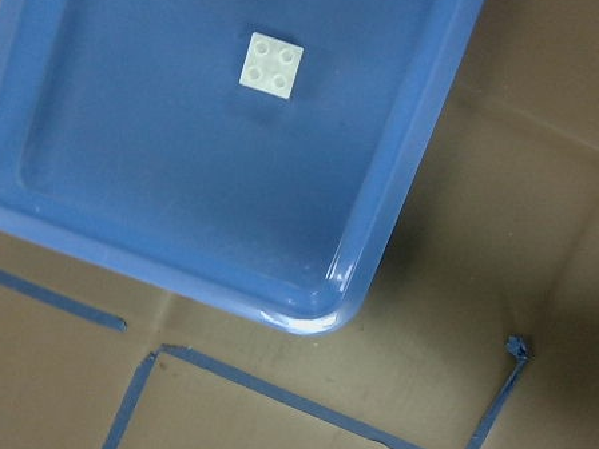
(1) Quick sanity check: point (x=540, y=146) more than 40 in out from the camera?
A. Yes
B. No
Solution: B
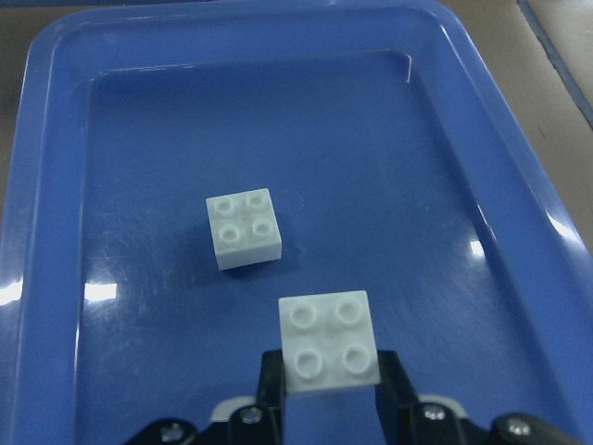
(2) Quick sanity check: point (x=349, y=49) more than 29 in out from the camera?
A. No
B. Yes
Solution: A
